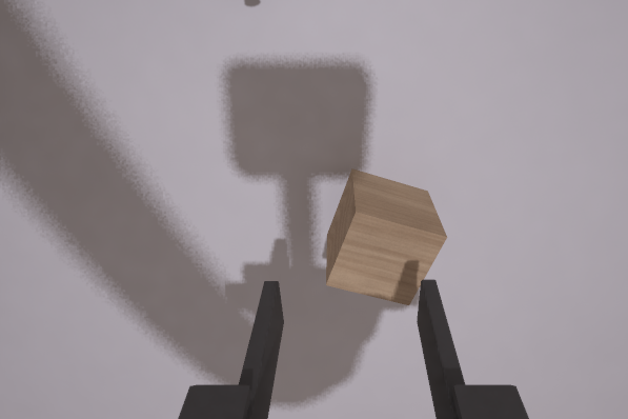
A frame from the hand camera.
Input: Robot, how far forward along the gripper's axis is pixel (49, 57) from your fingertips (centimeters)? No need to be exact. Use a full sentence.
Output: Ignoring sideways offset, pixel (49, 57) is ahead of the fingertips along the gripper's pointing direction by 5cm.
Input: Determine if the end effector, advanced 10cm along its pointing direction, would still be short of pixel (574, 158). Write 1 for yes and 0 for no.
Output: 0
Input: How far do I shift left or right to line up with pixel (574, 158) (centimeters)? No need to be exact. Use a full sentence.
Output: The left/right gap between the gripper fingers and pixel (574, 158) measures 10cm right.
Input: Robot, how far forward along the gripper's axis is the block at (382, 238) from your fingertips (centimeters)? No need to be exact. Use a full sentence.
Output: The gripper's remaining advance to be level with the block at (382, 238) is 2cm.
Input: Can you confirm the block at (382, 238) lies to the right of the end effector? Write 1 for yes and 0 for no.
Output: 1
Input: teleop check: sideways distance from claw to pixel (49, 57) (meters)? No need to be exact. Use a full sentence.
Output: To be in line with pixel (49, 57), the fingertips should slide 0.12m left.
